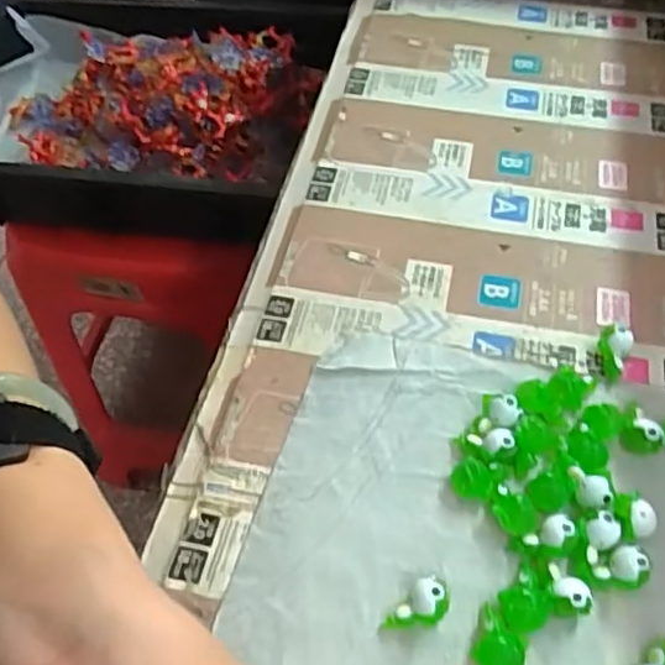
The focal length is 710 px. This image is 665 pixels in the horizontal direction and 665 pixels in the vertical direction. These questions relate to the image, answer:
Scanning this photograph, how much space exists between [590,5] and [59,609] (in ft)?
1.624

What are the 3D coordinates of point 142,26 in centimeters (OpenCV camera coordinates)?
(-23.1, -37.4, 86.0)

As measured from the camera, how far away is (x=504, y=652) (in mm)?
248

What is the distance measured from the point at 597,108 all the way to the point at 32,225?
580mm

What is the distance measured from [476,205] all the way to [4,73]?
73.5cm

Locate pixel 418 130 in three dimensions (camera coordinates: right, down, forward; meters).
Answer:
(0.052, -0.122, 0.421)

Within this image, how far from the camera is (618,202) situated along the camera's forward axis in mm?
383

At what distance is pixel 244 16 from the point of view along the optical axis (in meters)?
0.843

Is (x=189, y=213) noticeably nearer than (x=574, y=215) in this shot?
No

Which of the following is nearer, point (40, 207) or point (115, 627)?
point (115, 627)

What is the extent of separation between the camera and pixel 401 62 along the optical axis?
18.26 inches

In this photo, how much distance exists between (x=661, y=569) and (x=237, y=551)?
0.163 meters

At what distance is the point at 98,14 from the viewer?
865 millimetres

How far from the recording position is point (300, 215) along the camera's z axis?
0.389 metres

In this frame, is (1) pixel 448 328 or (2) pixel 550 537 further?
(1) pixel 448 328

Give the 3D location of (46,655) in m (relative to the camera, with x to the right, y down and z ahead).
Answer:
(-0.073, 0.083, 0.187)

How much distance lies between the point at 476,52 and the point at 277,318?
245 mm

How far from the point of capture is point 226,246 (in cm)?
71.0

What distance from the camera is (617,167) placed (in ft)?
1.290

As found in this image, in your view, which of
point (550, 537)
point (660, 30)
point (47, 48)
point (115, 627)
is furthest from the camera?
point (47, 48)

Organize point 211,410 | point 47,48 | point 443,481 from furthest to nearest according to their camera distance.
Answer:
point 47,48 > point 211,410 > point 443,481

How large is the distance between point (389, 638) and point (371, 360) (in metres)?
0.119

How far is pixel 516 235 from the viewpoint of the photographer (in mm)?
371
